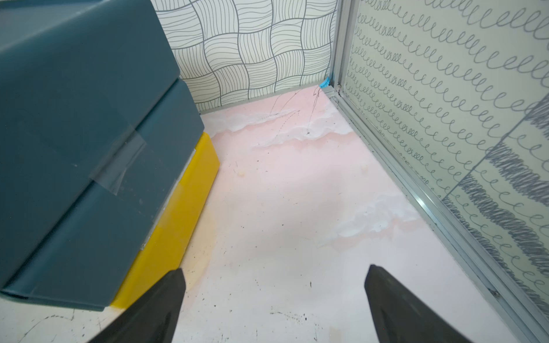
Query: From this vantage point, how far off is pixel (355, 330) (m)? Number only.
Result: 0.20
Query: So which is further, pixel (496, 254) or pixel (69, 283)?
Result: pixel (496, 254)
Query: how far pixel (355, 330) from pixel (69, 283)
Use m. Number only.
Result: 0.24
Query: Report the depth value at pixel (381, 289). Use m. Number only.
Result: 0.08
